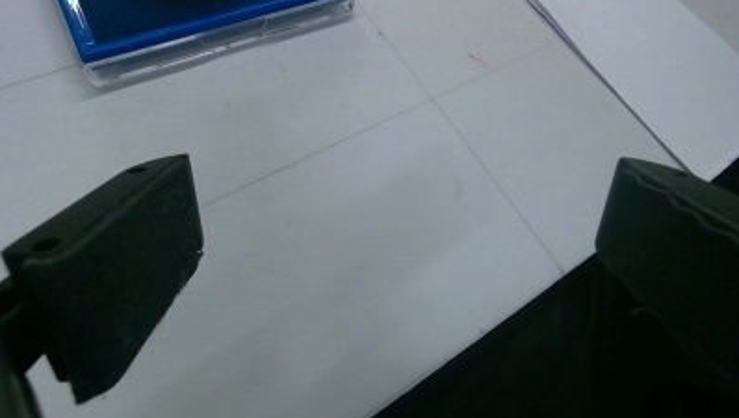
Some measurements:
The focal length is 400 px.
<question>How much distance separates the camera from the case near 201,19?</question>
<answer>around 0.19 metres</answer>
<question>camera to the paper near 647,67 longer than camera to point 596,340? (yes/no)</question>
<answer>yes</answer>
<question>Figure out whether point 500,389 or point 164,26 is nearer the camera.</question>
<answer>point 500,389</answer>
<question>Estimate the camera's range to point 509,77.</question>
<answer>around 0.23 metres</answer>
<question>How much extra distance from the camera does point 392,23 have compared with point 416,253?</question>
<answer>around 0.05 metres</answer>
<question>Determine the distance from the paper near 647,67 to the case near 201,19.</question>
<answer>around 0.25 metres</answer>
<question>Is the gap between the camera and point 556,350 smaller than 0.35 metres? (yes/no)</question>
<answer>yes</answer>
